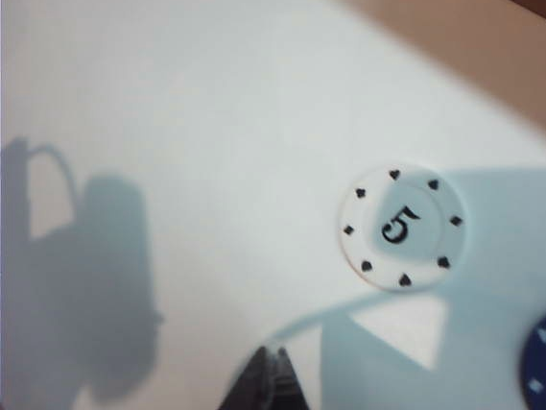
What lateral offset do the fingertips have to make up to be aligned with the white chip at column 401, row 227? right 3.5 cm
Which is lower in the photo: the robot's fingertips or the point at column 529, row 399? the point at column 529, row 399
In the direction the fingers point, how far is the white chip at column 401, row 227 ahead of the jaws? around 4.5 cm
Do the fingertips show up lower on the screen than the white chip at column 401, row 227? yes
